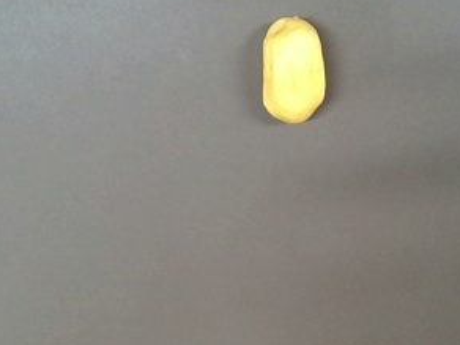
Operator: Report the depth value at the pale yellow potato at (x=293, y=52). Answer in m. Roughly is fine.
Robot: I'd say 0.52 metres.
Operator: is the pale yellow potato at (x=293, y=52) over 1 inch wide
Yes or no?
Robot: yes
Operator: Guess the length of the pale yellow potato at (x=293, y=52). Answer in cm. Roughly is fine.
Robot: It's 9 centimetres long.
